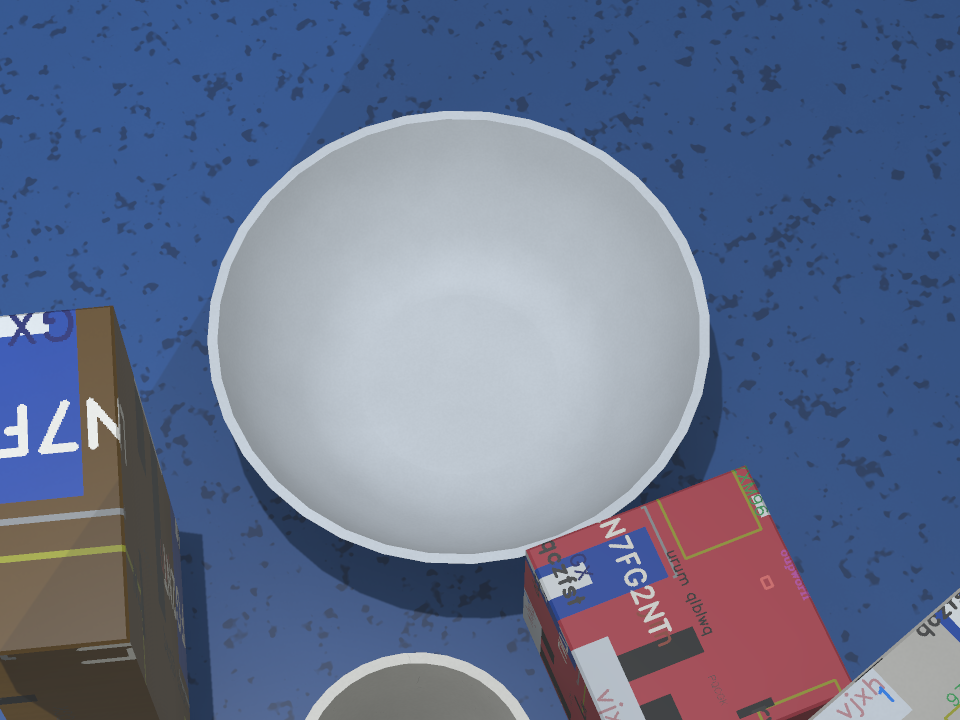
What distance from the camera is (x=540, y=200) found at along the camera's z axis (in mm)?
822

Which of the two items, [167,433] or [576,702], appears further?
[167,433]

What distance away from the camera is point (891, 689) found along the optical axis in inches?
22.61

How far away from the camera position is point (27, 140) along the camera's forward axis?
2.813ft

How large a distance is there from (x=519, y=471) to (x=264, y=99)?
16.0cm

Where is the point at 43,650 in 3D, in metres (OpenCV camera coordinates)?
(-0.104, 0.069, 0.618)

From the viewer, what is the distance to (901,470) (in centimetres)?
80.7

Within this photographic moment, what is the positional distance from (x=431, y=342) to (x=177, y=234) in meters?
0.092

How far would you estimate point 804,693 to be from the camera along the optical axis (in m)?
0.716

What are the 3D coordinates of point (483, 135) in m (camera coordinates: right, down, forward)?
(0.001, -0.070, 0.814)

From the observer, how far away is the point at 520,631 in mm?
785

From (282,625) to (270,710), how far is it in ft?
0.088

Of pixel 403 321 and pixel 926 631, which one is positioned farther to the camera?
pixel 403 321

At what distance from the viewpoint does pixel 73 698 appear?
0.652 meters

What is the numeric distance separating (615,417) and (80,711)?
0.213 meters

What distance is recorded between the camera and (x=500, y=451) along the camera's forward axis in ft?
2.643

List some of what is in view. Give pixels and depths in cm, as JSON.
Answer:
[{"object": "bowl", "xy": [458, 336], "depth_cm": 82.2}]

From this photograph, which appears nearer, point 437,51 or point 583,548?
point 583,548
